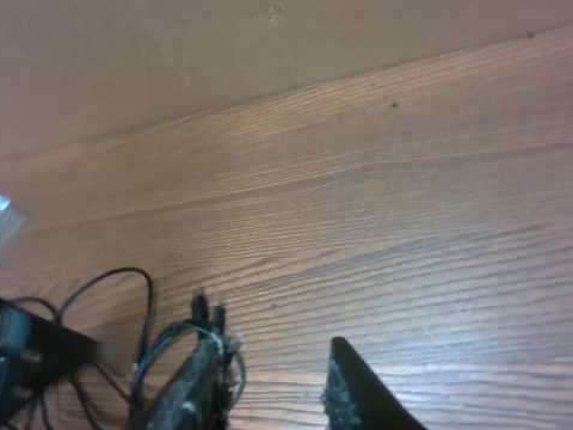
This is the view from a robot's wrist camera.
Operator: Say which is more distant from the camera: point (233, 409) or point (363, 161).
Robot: point (363, 161)
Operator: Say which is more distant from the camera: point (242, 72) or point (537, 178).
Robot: point (242, 72)
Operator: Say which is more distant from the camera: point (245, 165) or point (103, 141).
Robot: point (103, 141)
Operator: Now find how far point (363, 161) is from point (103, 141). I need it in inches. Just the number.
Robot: 16.8
